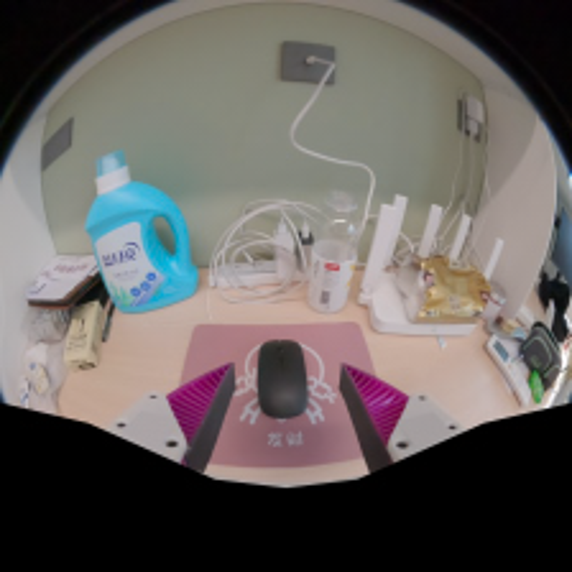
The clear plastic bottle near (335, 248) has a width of 6 centimetres.
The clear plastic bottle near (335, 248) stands 18 centimetres high.
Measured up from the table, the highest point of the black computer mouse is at 4 centimetres.
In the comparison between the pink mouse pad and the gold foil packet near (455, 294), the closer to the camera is the pink mouse pad.
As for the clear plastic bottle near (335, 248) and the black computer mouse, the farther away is the clear plastic bottle.
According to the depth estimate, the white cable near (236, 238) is 41 centimetres from the camera.
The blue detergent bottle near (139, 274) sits 30 centimetres from the camera.
